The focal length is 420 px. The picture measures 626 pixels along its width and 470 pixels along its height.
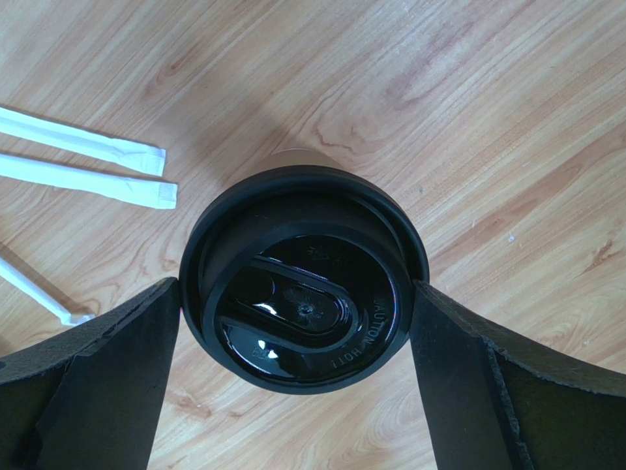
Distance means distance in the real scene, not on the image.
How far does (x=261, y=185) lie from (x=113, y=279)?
161mm

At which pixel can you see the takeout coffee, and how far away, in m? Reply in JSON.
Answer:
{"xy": [303, 277], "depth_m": 0.133}

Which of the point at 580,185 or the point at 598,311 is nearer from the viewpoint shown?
the point at 580,185

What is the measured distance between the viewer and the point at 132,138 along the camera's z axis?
21.3cm

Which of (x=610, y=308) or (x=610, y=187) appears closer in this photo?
(x=610, y=187)

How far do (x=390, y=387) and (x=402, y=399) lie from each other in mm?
15

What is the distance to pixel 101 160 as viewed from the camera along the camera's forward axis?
216 millimetres

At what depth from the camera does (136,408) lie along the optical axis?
0.106m

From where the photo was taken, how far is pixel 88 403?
8.1 centimetres

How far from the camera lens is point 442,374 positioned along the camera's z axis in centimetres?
11.5

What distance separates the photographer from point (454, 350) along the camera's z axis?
0.106 meters

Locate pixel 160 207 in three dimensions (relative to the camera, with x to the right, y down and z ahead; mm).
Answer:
(-84, -15, 228)

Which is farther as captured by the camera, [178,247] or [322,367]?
[178,247]

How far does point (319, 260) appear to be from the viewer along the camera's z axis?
135mm

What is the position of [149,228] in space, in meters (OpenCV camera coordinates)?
(-0.092, -0.004, 0.234)

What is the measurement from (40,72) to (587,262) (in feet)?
1.047

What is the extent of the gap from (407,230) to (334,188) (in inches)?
1.20

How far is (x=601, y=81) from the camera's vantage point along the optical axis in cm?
21.7
